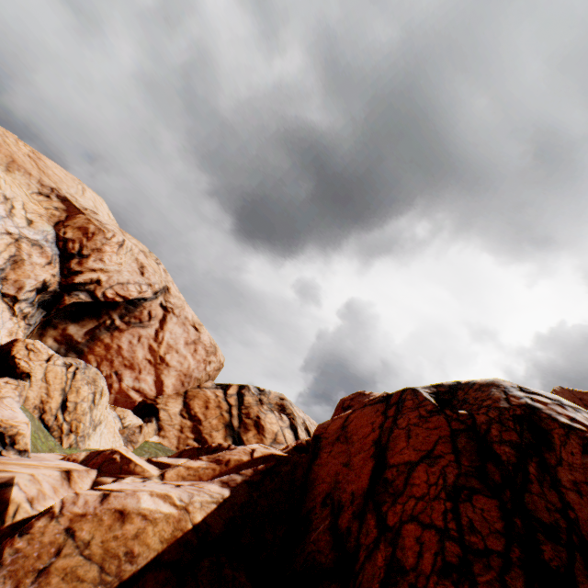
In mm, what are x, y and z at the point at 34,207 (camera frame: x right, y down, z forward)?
(-26857, -8984, 30422)

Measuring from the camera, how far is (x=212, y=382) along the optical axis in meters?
43.4

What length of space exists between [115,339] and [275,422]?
22.5 meters

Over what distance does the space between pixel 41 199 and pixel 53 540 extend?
36683 mm

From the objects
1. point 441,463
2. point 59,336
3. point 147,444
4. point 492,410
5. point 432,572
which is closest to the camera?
point 432,572

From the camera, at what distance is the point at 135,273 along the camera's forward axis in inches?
1412

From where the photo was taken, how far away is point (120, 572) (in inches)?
336

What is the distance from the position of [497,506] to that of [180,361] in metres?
37.7

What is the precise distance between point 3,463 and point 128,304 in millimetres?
26087

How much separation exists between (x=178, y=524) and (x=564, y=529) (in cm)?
1203

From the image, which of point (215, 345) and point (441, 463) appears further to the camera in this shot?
point (215, 345)

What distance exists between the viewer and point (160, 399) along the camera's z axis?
119ft

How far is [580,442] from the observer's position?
10742 mm

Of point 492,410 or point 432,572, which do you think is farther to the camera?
point 492,410

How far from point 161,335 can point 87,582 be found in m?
32.8

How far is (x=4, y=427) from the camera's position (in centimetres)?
1489

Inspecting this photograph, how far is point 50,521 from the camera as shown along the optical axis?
879cm

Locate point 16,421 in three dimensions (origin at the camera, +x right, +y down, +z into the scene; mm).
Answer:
(-14785, 6769, 15641)

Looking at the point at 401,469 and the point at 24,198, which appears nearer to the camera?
the point at 401,469

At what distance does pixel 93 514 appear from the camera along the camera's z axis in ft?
30.3

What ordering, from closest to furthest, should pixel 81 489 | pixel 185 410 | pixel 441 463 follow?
pixel 441 463 < pixel 81 489 < pixel 185 410

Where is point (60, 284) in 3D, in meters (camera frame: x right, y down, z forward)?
(-23.90, -0.99, 30.05)

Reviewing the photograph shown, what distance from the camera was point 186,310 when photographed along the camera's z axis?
42.5 m
